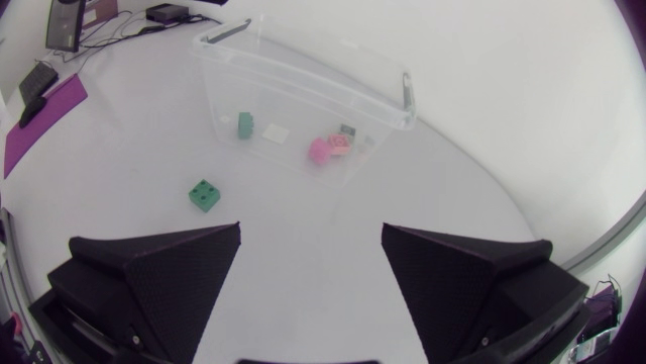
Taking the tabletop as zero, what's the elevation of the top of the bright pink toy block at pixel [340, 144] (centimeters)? 10.8
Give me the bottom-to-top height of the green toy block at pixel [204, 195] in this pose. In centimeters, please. 2.3
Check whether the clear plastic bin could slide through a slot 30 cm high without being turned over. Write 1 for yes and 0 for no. 1
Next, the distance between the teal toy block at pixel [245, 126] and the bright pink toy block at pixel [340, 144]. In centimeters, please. 13.9
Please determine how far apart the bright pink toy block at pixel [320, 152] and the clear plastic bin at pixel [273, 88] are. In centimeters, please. 10.9
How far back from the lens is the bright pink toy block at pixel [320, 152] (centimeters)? 31.1
